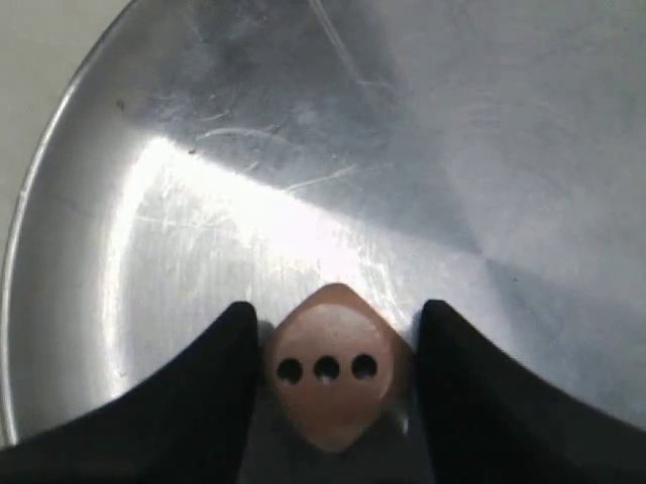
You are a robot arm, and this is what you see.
Input: Estimate, in the real 3D scene, the distance from the spot at (550, 26) to the spot at (120, 79). (Unit: inches)
Output: 5.5
Input: distance camera the spot at (120, 79)
(Unit: inches)
Output: 6.3
Input: What's the z-distance of the spot at (414, 211) from the camera, in inches?
Output: 5.9
